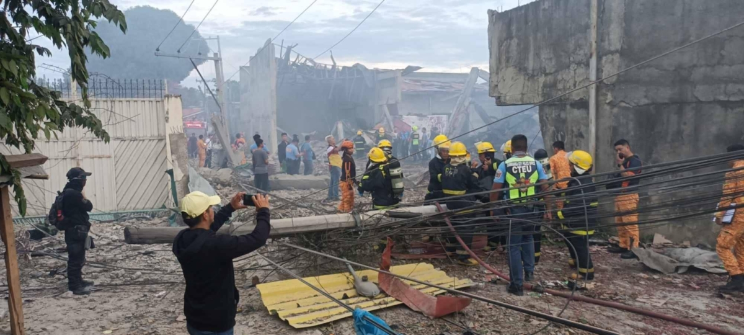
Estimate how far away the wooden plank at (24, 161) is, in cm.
461.7
